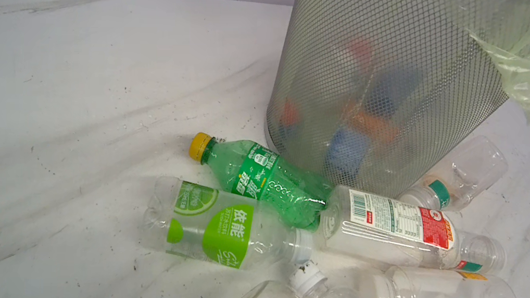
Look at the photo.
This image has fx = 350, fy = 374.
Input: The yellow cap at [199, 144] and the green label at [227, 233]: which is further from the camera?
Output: The yellow cap.
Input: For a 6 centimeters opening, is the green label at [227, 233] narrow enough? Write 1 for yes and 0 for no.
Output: 1
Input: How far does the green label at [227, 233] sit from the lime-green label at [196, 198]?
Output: Approximately 4.2 centimeters.
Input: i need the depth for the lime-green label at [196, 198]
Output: Approximately 32.7 centimeters.
